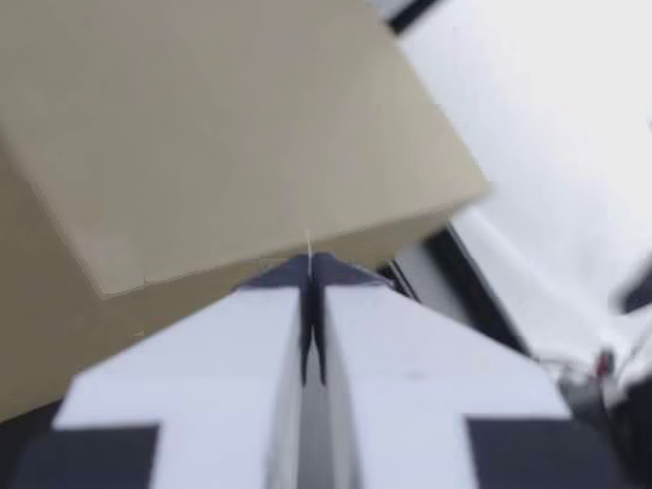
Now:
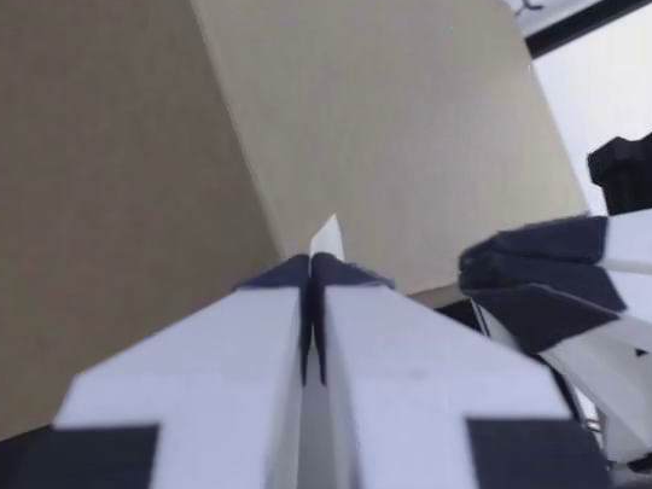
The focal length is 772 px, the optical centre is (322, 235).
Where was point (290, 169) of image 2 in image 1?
[83, 176]
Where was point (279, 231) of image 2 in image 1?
[73, 228]
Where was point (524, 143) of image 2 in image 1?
[382, 111]
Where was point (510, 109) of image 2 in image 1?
[363, 83]
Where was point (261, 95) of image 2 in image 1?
[46, 121]
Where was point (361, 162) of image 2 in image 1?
[168, 158]
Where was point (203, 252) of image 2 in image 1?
[19, 259]
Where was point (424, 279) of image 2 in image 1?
[249, 247]
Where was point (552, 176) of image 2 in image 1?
[420, 136]
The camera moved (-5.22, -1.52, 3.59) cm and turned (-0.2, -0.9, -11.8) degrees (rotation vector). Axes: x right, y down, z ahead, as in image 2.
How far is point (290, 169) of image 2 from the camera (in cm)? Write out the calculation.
Match in image 1: (83, 176)
Lens distortion: small
Without the rotation = (83, 176) rotated by (0.2, 0.9, 11.8) degrees = (113, 127)
Disparity in x = 113 - 290 = -177 px
Pixels from centre = 113 - 322 = -209 px
Depth = (focal length * move right - pixels from centre * move ahead) / disparity = (772 * (-5.22) - (-209) * 3.59) / (-177) = (-4029.84 - (-750.31)) / (-177) = -3279.53 / (-177) = 18.5 cm
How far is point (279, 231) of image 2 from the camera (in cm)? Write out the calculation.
Match in image 1: (73, 228)
Lens distortion: small
Without the rotation = (73, 228) rotated by (0.2, 0.9, 11.8) degrees = (93, 176)
Disparity in x = 93 - 279 = -186 px
Pixels from centre = 93 - 322 = -229 px
Depth = (focal length * move right - pixels from centre * move ahead) / disparity = (772 * (-5.22) - (-229) * 3.59) / (-186) = (-4029.84 - (-822.11)) / (-186) = -3207.73 / (-186) = 17.2 cm
